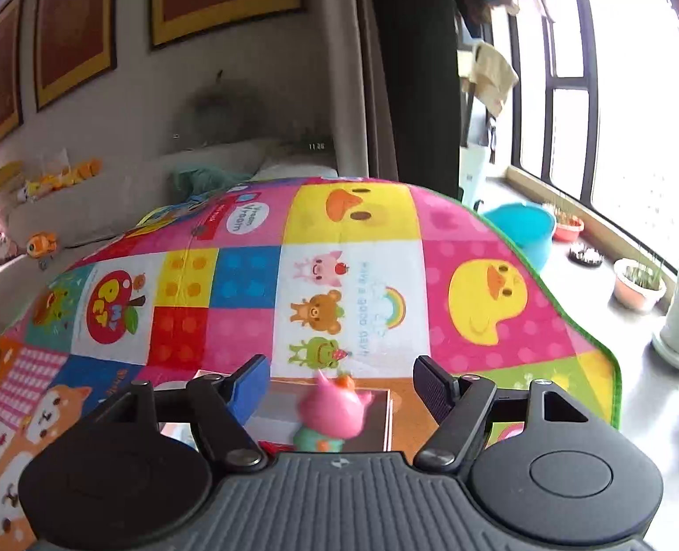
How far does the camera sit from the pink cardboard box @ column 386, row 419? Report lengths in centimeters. 24.8
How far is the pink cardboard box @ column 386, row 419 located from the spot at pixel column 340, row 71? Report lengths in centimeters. 73.6
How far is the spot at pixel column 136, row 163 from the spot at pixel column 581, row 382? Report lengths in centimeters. 147.2
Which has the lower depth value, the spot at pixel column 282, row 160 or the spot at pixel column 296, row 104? spot at pixel column 282, row 160
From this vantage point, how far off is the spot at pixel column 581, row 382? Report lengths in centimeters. 29.5
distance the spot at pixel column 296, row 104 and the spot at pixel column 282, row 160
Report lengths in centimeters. 34.6
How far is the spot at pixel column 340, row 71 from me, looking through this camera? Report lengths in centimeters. 67.0
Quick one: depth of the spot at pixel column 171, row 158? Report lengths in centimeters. 106.6
